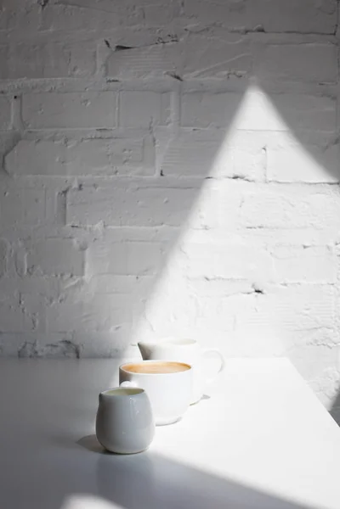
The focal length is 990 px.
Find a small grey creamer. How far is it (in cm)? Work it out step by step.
Location: (124, 420)
Edges: (121, 388), (128, 453)
Span in the image = √((128 - 121)² + (453 - 388)²) = 65 px
Physical span ≈ 7.3 cm
Depth = focal length · physical span / span in the image = 990 · 7.3 / 65 = 111.2 cm
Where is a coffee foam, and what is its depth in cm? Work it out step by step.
Location: (155, 367)
Edges: (121, 367), (189, 366)
Span in the image = √((189 - 121)² + (367 - 366)²) = 68 px
Physical span ≈ 8.7 cm
Depth = focal length · physical span / span in the image = 990 · 8.7 / 68 = 126.7 cm
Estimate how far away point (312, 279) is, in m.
1.638
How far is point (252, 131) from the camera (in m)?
1.632
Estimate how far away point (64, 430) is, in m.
1.190
